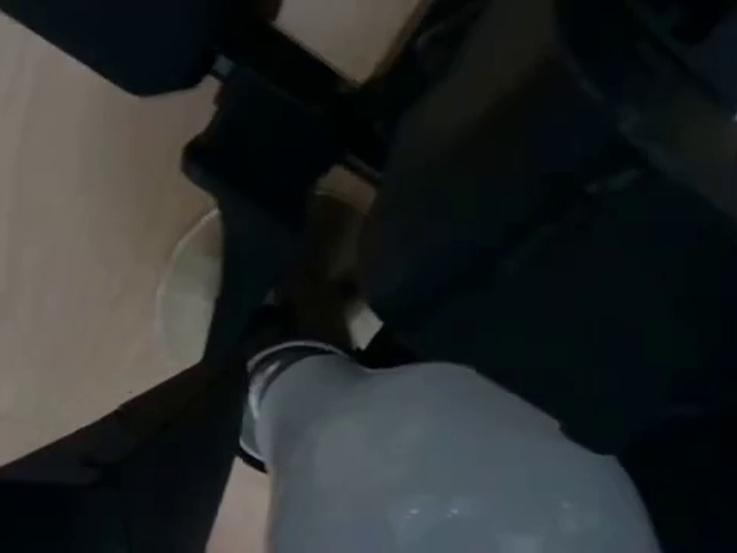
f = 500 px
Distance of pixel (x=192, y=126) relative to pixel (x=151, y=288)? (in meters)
0.062

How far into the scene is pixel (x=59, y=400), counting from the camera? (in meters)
0.191

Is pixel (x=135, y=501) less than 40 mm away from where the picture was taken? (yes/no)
no

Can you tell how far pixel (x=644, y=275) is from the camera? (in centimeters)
4.7

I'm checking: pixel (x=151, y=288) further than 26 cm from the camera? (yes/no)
no

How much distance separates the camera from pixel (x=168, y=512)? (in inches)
2.7

